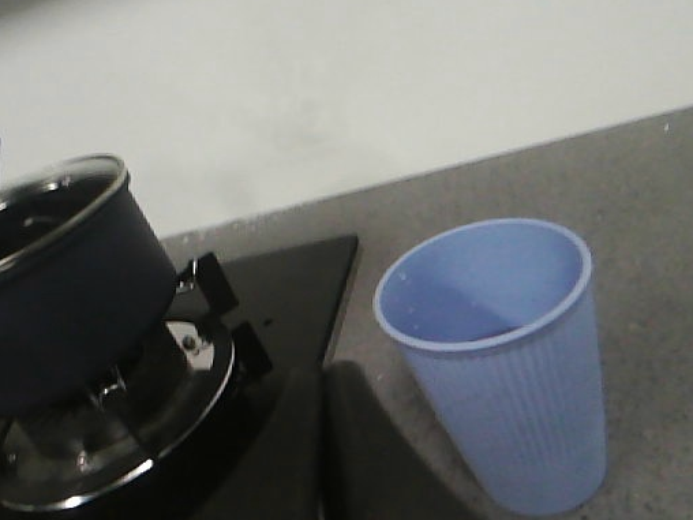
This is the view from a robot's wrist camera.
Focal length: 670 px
1. Find the distance between the spot at pixel (654, 108) and the camera. Report lengths in millimeters. Return JSON.
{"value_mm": 552}
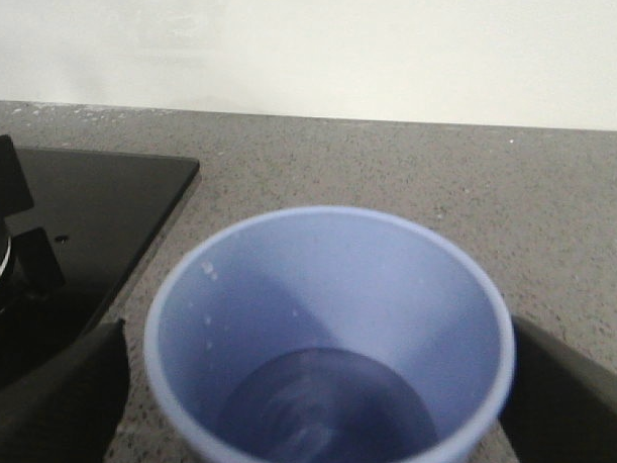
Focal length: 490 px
2. Find the distance between the spot at pixel (343, 366) and the camera. Report lengths in millimeters. Return JSON.
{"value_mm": 165}
